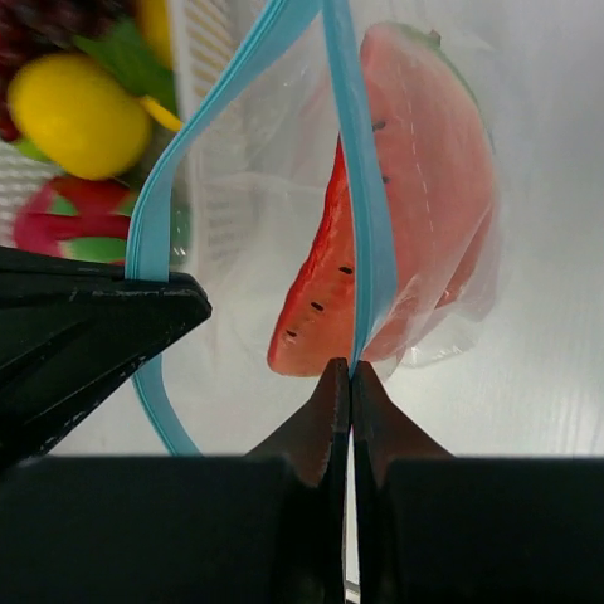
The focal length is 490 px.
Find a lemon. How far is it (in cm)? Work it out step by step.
Location: (69, 107)
Endpoints: (43, 153), (113, 78)
Apparent size = √((113 - 43)² + (153 - 78)²) = 103 px
True size ≈ 6.8 cm
Distance = focal length × true size / apparent size = 490 × 6.8 / 103 = 32.3 cm
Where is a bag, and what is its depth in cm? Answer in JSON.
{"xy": [291, 217], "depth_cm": 36.4}
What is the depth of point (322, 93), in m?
0.340
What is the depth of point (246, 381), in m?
0.403
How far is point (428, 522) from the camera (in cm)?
3.2
